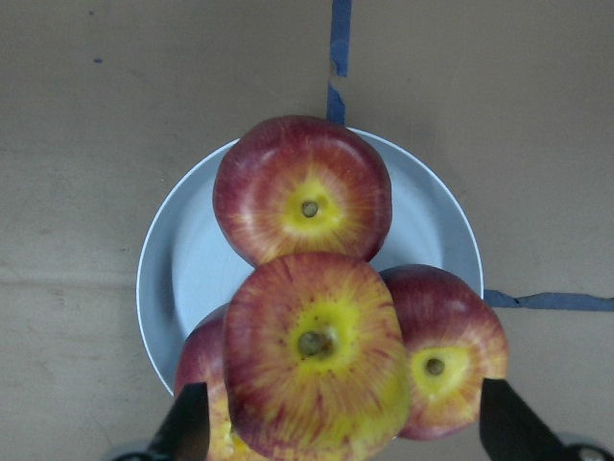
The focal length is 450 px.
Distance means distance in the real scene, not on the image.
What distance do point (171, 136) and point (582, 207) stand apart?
0.234 metres

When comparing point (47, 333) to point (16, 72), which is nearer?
point (16, 72)

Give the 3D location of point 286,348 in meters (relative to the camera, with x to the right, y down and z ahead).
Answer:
(-0.007, 0.035, 0.136)

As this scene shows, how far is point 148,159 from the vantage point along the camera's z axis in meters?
0.243

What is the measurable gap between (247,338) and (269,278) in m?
0.020

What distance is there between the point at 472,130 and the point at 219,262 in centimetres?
15.7

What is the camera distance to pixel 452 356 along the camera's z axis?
0.186 m

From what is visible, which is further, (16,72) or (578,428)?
(578,428)

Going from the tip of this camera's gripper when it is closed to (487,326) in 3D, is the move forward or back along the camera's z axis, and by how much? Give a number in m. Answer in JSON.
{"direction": "forward", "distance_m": 0.025}

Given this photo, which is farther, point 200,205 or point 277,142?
point 200,205

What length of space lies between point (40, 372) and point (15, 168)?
11.8 cm

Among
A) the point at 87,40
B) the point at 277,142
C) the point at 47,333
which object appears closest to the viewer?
the point at 277,142

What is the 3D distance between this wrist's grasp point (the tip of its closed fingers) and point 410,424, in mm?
47

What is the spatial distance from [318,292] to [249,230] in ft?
0.162

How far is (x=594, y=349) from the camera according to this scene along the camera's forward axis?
0.268 meters

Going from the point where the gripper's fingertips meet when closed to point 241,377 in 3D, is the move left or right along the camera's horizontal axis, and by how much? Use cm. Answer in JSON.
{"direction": "left", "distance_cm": 3.2}

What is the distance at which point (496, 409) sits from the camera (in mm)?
132

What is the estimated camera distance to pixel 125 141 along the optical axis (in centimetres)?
24.1

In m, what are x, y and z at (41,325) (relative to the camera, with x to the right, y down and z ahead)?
(-0.154, 0.054, 0.256)

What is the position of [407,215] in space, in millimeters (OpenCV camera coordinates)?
(55, -9, 245)

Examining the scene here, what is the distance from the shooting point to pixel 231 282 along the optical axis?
0.247 metres

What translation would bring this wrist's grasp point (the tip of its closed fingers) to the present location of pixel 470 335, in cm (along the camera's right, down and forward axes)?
(5.5, -1.5, 2.4)

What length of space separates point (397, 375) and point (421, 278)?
69mm

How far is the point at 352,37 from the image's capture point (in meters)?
0.235

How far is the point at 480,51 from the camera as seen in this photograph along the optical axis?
0.238 m

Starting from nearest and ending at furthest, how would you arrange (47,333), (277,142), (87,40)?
(277,142)
(87,40)
(47,333)

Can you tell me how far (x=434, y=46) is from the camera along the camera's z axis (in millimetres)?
237
